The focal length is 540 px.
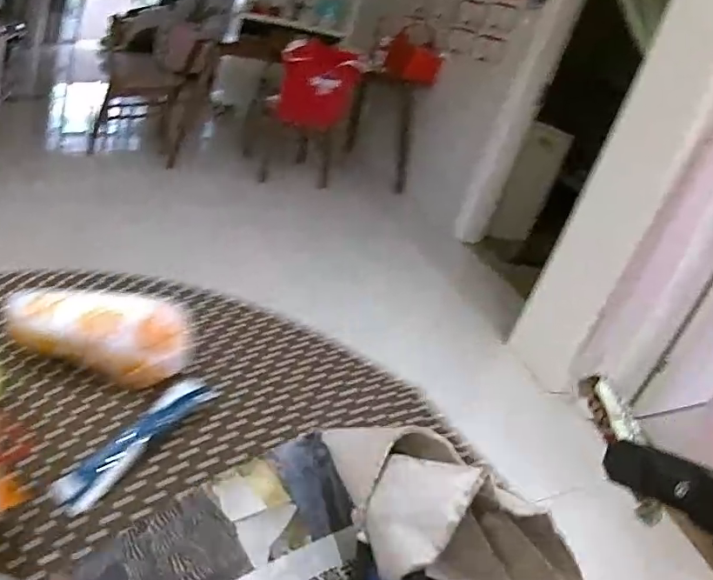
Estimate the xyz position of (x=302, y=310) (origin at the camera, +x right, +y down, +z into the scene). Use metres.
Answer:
(-0.182, 0.065, 1.801)

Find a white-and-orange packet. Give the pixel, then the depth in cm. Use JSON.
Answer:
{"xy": [101, 338], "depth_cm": 26.4}

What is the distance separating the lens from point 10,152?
96.91 inches

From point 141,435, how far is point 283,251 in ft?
6.36

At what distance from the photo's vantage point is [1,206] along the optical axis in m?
1.91

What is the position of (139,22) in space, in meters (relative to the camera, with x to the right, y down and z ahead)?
(-1.928, -2.517, 4.147)

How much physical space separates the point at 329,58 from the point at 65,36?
309.2 cm

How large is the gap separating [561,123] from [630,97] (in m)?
1.29

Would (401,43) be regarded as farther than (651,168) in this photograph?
Yes

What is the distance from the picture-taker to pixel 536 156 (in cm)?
284.1

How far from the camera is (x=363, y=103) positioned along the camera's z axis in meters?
3.71

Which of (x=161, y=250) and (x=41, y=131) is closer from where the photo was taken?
(x=161, y=250)

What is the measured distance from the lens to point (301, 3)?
400.5 cm

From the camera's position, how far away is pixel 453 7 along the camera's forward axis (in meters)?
3.01

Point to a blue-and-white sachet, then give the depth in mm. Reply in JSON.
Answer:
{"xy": [136, 451], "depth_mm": 238}

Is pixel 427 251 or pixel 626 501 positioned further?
pixel 427 251

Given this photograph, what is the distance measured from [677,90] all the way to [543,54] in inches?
47.90

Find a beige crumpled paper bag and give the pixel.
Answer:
[466, 516]

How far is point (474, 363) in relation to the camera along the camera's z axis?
1834mm

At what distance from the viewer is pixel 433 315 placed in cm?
206.4
